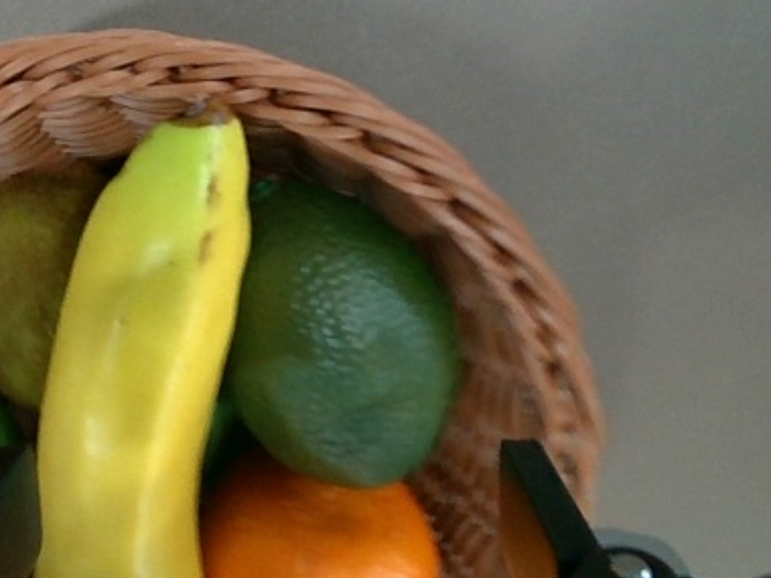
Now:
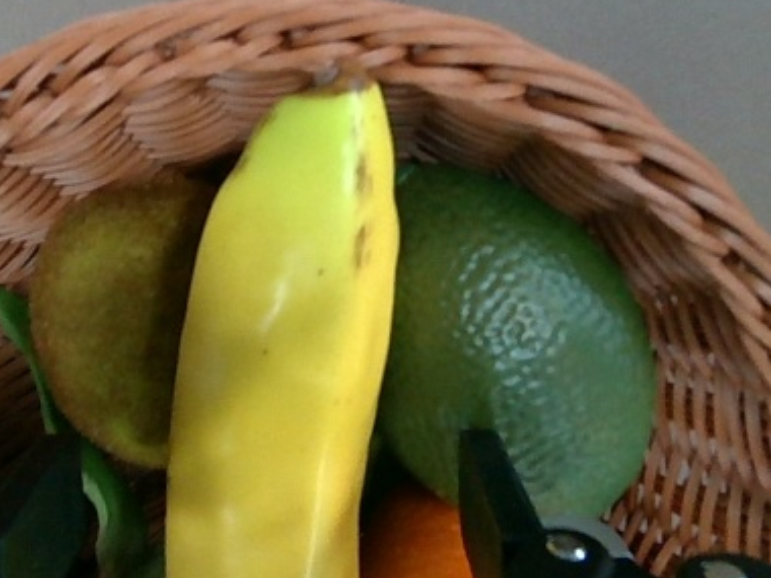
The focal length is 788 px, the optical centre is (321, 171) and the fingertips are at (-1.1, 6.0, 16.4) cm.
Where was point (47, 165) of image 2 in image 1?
out of view
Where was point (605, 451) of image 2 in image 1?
[401, 428]
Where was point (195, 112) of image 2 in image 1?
[102, 120]
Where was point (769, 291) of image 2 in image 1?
[546, 314]
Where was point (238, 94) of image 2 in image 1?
[137, 110]
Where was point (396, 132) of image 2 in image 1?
[261, 156]
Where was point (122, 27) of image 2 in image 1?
[41, 49]
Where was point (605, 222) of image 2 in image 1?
[432, 242]
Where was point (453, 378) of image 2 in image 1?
[281, 357]
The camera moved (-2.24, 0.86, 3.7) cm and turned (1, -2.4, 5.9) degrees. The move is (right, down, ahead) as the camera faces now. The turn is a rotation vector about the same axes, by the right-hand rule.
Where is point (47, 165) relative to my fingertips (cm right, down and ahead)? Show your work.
Same point in image 1: out of view, so can't triangulate
Estimated depth ≈ 16.8 cm
Right of the camera = (x − centre x) × depth / focal length = (47 − 321) × 16.8 / 788 = -5.8 cm
Down from the camera = (y − centre y) × depth / focal length = (165 − 171) × 16.8 / 788 = -0.1 cm
From the fingertips = (right, down, depth) − fingertips = (-5.8, -0.1, 16.8) − (-1.1, 6.0, 16.4) = (-4.7, -6.1, 0.4) cm
Between the fingers? no
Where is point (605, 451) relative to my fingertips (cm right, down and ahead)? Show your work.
Same point in image 1: (401, 428)
Lens distortion: small
With the camera's turn undone = (401, 428) rotated by (-1, 2.4, -5.9) degrees = (462, 433)
Disparity in x = 462 − 605 = -143 px
Pixels from centre = 462 − 321 = 141 px
Depth = (focal length × move right − pixels from centre × move ahead) / disparity = (788 × (-2.24) − 141 × 3.7) / (-143) = (-1765.12 − 521.7) / (-143) = -2286.82 / (-143) = 16.0 cm
Right of the camera = (x − centre x) × depth / focal length = (605 − 321) × 16.0 / 788 = 5.8 cm
Down from the camera = (y − centre y) × depth / focal length = (451 − 171) × 16.0 / 788 = 5.7 cm
From the fingertips = (right, down, depth) − fingertips = (5.8, 5.7, 16.0) − (-1.1, 6.0, 16.4) = (6.9, -0.3, -0.4) cm
Between the fingers? no
